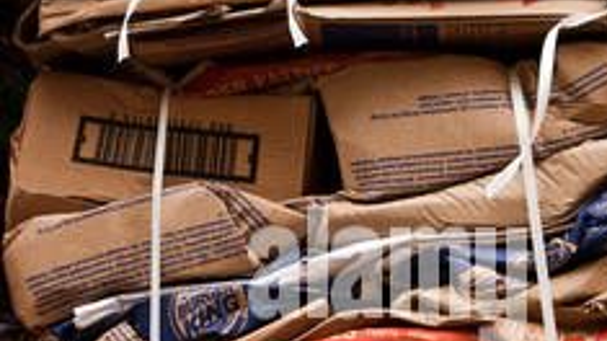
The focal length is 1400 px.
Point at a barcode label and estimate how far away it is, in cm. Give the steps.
Position in the image: (182, 151)
Endpoints: (76, 138), (257, 158)
Size in pixels = √((257 - 76)² + (158 - 138)²) = 182 px
Physical size ≈ 16.1 cm
Distance = focal length × physical size / size in pixels = 1400 × 16.1 / 182 = 123.8 cm
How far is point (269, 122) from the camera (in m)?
1.23
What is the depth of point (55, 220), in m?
1.21
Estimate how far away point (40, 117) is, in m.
1.24
